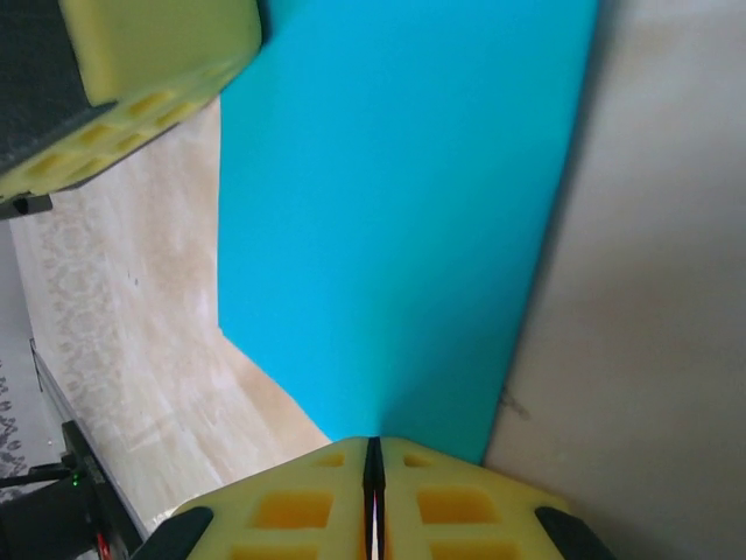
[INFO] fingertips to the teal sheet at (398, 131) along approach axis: 1 cm
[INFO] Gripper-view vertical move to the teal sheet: up
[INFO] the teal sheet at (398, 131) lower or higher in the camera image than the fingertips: higher
